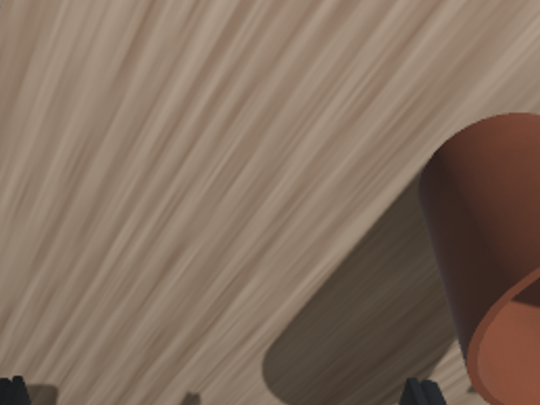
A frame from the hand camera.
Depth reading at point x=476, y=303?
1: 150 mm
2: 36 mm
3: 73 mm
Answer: 1
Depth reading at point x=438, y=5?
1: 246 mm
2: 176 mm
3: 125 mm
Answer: 2
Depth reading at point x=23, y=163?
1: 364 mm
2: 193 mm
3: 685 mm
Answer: 2
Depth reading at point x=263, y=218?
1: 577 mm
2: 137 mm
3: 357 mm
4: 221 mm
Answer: 4
